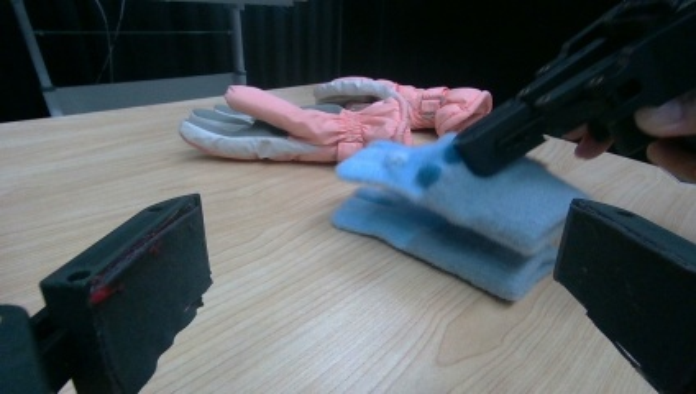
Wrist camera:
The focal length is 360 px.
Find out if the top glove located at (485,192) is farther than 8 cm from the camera Yes
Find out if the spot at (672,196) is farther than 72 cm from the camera No
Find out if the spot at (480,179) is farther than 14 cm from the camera Yes
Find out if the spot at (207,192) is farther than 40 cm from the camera No
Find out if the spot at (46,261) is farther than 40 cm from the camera No
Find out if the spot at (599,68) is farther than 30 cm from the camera No
